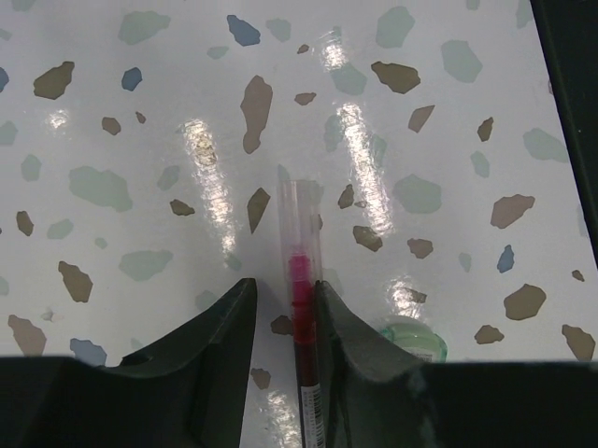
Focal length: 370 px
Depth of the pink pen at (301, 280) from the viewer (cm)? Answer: It's about 15.0 centimeters away.
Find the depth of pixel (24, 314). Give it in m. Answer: Maybe 0.150 meters.
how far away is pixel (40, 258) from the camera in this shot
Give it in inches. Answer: I'd estimate 5.9 inches.
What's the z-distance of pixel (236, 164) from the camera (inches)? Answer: I'd estimate 5.9 inches.
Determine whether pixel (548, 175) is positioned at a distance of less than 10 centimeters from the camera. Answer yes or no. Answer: No.
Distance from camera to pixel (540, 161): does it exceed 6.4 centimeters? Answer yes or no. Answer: Yes.
